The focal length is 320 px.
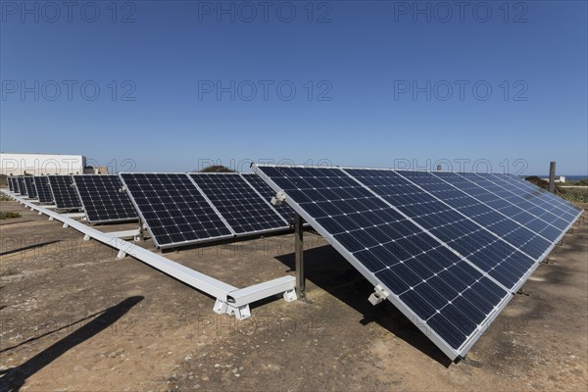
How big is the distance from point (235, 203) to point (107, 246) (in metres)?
6.47

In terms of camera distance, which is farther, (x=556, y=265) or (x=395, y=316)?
(x=556, y=265)

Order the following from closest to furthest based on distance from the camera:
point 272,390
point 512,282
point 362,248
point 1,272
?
point 272,390
point 362,248
point 512,282
point 1,272

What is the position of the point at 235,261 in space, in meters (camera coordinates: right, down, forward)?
(-2.25, 2.51, 12.30)

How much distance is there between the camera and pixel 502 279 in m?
7.66

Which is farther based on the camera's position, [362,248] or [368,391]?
[362,248]

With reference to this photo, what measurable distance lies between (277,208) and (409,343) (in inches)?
523

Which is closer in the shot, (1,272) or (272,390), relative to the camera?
(272,390)

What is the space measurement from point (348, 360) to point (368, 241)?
237 centimetres

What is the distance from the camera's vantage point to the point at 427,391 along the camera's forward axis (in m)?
5.02

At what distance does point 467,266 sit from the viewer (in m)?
7.55

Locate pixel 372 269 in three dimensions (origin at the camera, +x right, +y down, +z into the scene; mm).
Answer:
(1495, 1384, 6043)

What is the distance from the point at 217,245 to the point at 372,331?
376 inches

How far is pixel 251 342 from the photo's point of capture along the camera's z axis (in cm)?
641

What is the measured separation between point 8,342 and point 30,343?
482 mm

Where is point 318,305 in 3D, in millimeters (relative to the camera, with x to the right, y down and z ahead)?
(647, 2831, 8258)

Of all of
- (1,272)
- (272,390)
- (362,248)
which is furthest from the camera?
(1,272)

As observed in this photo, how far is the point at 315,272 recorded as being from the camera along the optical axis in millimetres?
10961

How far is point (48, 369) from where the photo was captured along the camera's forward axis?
5.45 m

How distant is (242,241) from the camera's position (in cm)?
1568

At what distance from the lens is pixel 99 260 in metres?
12.3

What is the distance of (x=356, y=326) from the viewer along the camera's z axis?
7160 mm

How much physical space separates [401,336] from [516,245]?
628 centimetres
